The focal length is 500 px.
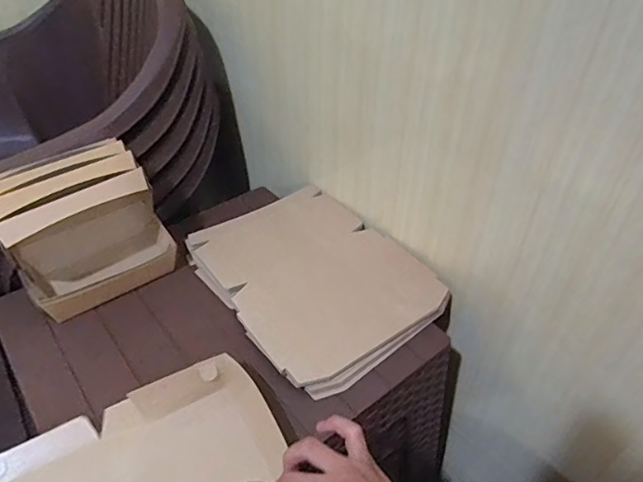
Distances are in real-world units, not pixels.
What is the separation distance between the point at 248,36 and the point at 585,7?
0.56m

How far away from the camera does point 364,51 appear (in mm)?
639

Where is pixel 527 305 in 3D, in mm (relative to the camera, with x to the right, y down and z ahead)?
(255, 80, 611)

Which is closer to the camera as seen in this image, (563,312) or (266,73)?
(563,312)

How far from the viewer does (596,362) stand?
56.5 centimetres

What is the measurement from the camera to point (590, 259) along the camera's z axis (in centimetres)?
50.7

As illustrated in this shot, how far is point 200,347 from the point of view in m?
0.64

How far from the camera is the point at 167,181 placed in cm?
84.3

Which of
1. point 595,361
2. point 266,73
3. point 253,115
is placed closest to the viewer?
point 595,361

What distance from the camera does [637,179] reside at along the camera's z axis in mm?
434

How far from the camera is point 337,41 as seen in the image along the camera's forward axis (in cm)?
66.8

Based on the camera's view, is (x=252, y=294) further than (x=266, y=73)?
No

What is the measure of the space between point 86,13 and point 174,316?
694 mm

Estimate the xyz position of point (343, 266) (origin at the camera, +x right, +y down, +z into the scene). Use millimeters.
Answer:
(32, 36, 718)

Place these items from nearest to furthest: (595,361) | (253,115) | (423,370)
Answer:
(595,361) < (423,370) < (253,115)

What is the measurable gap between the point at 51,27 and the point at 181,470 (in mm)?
933

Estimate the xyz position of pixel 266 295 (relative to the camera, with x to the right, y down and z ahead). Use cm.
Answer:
(-7.4, 7.2, 67.6)

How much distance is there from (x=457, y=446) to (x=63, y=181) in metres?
0.73

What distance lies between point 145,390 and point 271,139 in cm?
50.5

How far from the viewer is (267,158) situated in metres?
0.94

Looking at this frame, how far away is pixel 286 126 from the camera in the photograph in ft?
2.80

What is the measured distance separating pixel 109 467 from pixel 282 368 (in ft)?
0.66
